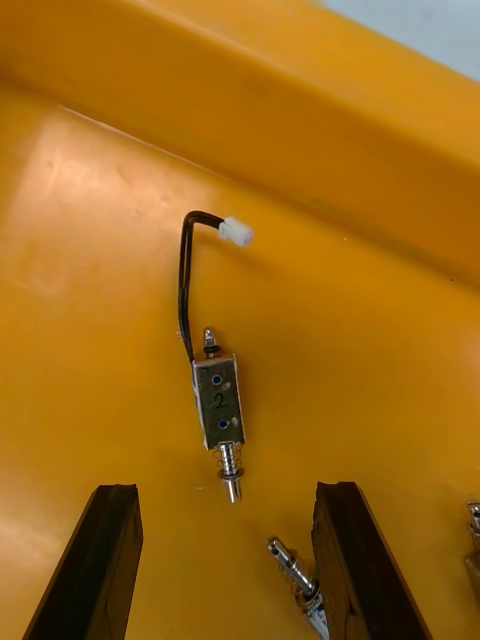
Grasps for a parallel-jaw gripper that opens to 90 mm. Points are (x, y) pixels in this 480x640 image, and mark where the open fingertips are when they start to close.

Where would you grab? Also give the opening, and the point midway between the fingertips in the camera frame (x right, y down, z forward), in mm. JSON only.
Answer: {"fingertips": [[171, 437], [273, 421]], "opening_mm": 37, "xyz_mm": [-3, 43, 143]}

